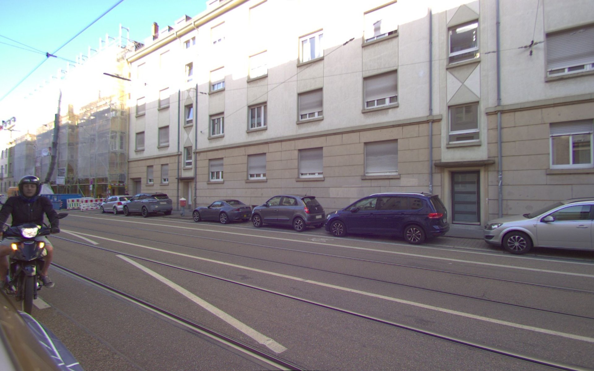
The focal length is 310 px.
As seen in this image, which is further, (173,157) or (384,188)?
(173,157)

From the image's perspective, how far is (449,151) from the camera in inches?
513

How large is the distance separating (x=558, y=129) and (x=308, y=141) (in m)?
10.7

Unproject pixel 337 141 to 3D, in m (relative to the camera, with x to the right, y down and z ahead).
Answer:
(2.39, -2.20, 16.26)

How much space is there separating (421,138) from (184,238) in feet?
34.8

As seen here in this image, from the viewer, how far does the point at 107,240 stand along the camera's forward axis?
981cm

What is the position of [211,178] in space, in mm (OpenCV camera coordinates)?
(-6034, -414, 23089)

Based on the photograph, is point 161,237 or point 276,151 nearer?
point 161,237

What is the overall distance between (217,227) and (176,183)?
12486 mm

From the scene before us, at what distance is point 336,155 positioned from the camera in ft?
53.4

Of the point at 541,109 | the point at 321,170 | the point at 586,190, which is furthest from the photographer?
the point at 321,170

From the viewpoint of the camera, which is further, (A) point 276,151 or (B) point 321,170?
(A) point 276,151

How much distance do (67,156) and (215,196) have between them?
25293 millimetres

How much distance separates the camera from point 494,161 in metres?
11.7

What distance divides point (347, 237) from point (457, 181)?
568 cm

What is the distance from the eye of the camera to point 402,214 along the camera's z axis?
10.2 m

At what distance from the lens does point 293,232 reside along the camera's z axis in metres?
12.8

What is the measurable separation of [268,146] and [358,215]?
965cm

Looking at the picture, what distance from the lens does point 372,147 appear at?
1527 cm

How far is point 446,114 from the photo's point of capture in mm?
13106

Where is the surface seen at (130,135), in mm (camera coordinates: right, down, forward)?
(-16063, -4699, 30566)

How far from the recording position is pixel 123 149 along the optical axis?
30.9 metres

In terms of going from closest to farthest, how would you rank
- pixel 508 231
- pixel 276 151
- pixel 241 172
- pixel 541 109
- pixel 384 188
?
1. pixel 508 231
2. pixel 541 109
3. pixel 384 188
4. pixel 276 151
5. pixel 241 172
